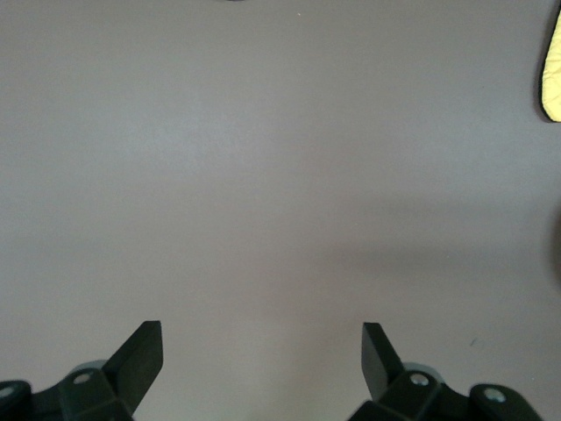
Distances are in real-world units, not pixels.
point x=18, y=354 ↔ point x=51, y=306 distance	5.1 in.
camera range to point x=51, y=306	26.5 in.
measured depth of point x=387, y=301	25.3 in.
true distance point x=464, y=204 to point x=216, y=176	17.8 in.
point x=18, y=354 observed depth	27.2 in.
